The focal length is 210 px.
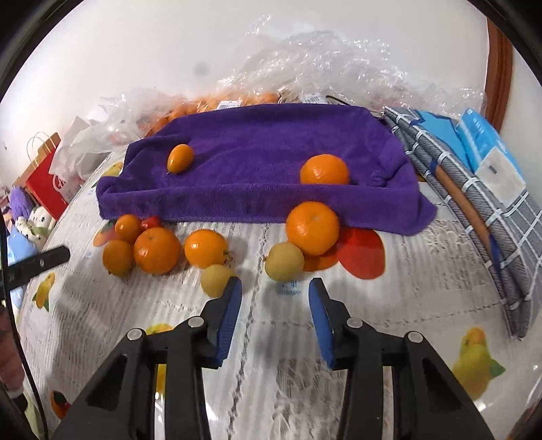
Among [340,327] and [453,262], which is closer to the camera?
[340,327]

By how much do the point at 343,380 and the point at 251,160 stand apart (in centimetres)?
23.6

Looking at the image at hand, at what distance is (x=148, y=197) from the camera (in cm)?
17.4

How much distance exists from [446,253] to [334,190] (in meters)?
0.12

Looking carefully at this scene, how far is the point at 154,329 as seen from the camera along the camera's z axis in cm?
12.8

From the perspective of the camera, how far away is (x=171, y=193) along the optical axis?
0.17 m

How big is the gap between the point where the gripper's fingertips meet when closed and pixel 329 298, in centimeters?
4.2

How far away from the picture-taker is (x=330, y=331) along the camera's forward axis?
7.4 centimetres

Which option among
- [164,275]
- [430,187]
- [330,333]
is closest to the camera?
[330,333]

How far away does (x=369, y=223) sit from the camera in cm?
15.8

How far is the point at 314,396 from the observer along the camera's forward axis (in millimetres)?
94

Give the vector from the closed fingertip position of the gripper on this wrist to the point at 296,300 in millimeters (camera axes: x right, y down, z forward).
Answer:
(14, 12, 9)

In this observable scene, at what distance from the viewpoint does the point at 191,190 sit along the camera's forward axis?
0.17 metres

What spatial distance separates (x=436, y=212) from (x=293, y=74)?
34.6 cm

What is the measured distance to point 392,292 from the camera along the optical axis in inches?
5.17

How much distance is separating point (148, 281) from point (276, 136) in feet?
0.79

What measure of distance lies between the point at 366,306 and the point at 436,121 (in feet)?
1.02

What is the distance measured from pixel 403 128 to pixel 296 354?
0.28m

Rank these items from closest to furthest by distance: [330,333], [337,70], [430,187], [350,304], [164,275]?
[330,333], [350,304], [164,275], [430,187], [337,70]

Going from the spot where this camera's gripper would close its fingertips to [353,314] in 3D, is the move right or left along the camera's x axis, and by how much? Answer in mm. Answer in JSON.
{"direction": "right", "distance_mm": 52}

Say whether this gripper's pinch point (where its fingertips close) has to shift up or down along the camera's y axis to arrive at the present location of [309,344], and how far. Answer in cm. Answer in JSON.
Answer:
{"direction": "down", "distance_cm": 3.6}

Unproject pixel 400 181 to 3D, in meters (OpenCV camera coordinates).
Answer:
(0.118, -0.046, 0.168)

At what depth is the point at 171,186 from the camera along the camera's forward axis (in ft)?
0.74

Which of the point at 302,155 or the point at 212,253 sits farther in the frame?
the point at 302,155

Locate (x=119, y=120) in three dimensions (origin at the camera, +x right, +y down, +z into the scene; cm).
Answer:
(-27.2, -19.2, 25.1)

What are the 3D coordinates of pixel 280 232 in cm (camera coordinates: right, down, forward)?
(0.5, 0.1, 17.5)

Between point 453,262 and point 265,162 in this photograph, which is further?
point 265,162
